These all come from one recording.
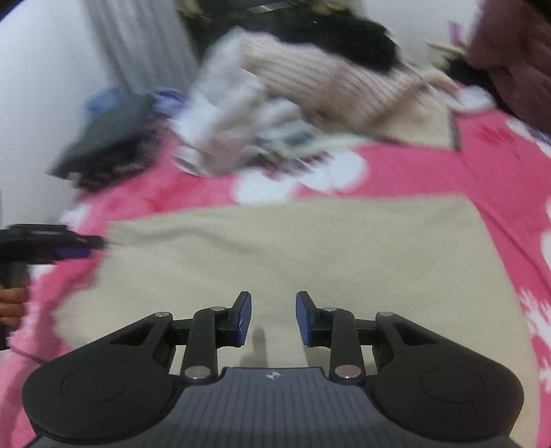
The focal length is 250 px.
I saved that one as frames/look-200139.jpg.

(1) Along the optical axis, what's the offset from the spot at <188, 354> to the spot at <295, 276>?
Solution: My estimate is 13.9 cm.
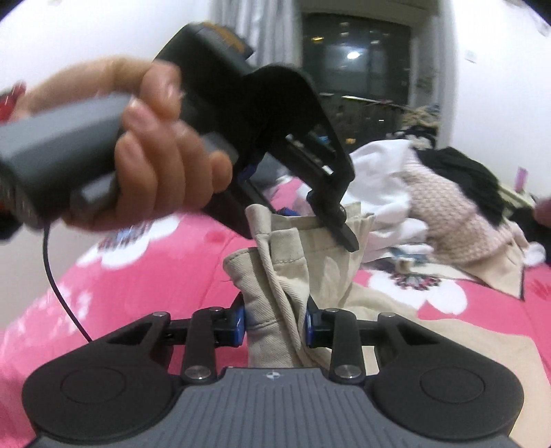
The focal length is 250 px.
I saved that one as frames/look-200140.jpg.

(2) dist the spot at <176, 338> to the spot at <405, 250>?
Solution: 39.2 cm
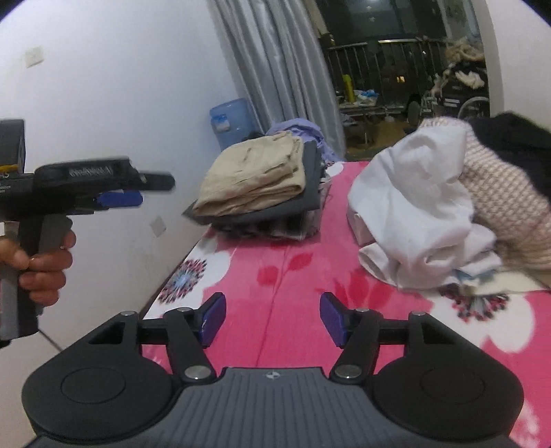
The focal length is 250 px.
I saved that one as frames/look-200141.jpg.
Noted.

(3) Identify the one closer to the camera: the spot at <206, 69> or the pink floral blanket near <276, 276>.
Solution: The pink floral blanket near <276, 276> is in front.
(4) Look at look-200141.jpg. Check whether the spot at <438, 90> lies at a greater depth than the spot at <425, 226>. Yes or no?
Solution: yes
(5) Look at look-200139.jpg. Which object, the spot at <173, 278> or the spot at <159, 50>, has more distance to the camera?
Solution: It's the spot at <159, 50>.
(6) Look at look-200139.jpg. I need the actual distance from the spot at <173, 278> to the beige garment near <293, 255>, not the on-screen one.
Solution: Close to 11.3 cm.
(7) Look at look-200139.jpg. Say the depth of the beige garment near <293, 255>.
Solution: Maybe 21.3 cm.
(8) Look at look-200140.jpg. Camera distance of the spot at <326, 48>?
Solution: Depth: 260.2 cm.
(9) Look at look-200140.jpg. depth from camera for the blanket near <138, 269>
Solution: That's 35.4 cm.
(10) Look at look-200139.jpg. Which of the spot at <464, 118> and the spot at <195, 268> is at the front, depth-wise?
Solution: The spot at <195, 268> is closest.
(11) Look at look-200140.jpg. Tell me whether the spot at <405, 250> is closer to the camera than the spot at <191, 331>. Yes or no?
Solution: no
